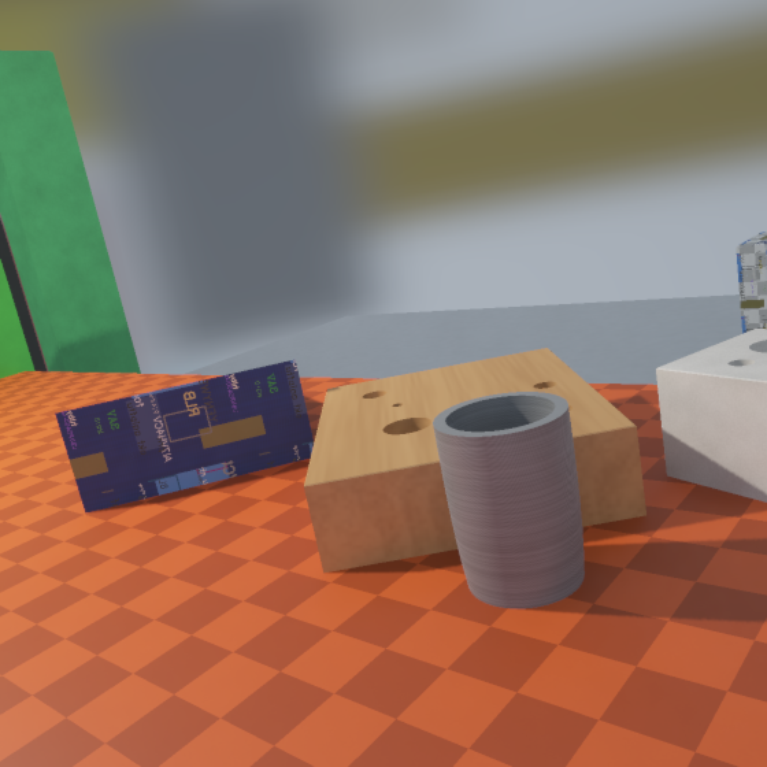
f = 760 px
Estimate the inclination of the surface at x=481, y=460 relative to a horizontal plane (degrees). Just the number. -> 90
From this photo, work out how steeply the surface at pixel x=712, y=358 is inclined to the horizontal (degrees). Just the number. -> 0
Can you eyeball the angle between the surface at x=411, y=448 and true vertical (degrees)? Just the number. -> 90
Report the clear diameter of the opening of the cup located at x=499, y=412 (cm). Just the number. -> 3.7
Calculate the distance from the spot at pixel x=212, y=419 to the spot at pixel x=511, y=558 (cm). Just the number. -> 22.9
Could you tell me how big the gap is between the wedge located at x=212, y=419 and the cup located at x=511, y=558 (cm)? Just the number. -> 17.3
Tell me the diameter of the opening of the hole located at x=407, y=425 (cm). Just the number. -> 2.2
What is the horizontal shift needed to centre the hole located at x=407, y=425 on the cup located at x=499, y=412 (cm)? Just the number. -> 8.7
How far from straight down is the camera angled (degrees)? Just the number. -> 76
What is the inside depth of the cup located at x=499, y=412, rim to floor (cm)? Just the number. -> 5.8
